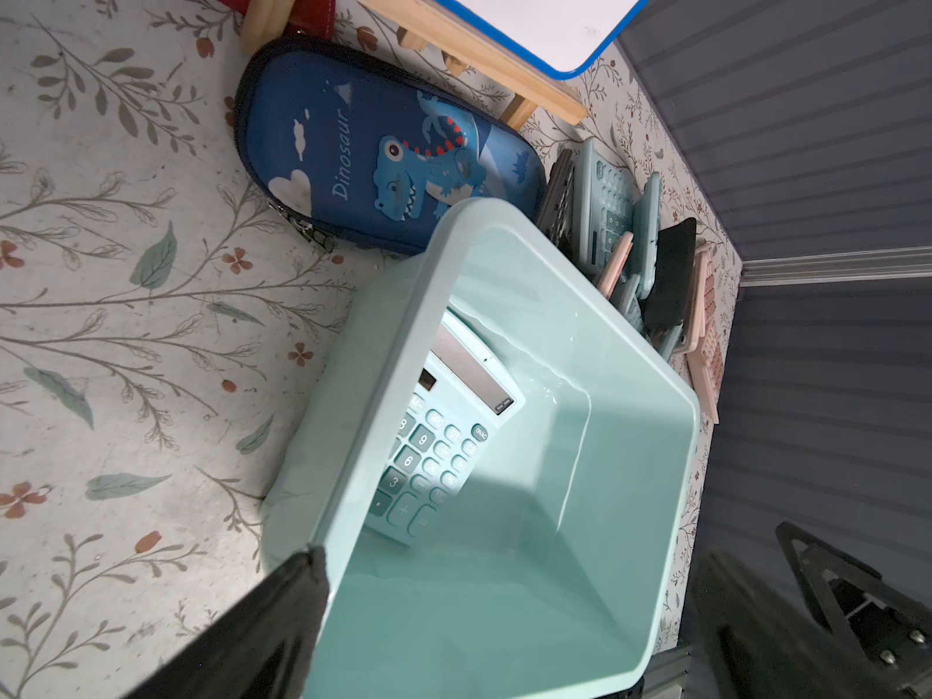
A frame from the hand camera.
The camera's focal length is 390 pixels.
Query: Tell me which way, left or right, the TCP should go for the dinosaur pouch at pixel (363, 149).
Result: Left.
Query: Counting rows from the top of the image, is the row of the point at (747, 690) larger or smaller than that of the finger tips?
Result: Larger.
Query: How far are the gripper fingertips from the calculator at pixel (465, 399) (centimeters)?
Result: 21.3 cm.
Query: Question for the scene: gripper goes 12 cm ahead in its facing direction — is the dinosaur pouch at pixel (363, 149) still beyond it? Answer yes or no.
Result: Yes.
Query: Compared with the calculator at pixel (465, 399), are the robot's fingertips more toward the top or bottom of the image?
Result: Bottom.
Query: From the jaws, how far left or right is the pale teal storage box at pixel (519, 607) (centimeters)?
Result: 1.2 cm to the right.
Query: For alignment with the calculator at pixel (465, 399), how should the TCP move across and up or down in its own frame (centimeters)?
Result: 3.1 cm to the left, then 8.3 cm down.
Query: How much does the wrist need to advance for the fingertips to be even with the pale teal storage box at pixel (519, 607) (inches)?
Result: 5.2 in.
